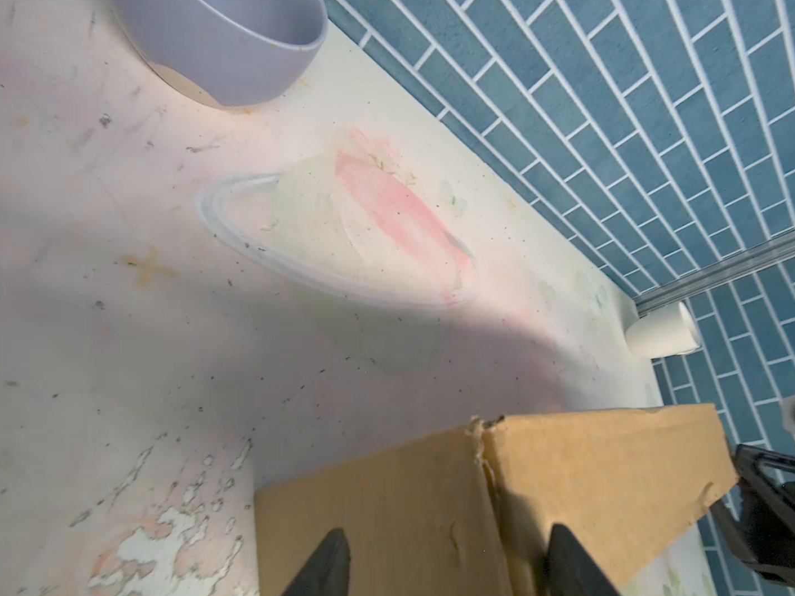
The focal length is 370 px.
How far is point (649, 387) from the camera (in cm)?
75.1
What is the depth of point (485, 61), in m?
0.469
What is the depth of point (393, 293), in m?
0.319
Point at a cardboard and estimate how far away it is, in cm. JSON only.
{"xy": [444, 508], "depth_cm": 9.6}
